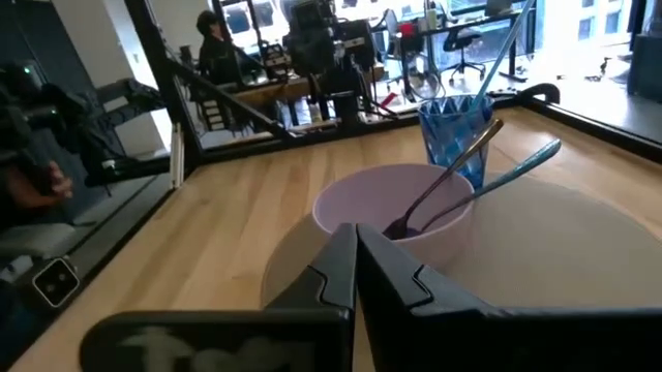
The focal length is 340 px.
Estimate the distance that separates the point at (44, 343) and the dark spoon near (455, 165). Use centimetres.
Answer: Roughly 45.0 centimetres in a straight line.
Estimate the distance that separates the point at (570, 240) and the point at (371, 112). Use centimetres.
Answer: Roughly 50.4 centimetres in a straight line.
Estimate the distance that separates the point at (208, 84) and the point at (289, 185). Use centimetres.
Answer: Roughly 30.9 centimetres in a straight line.
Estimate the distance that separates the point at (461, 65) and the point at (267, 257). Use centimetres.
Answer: Roughly 467.5 centimetres in a straight line.
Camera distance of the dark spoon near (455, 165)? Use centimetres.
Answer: Around 33.3 centimetres.
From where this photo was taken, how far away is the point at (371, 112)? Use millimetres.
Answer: Somewhere near 756 millimetres.
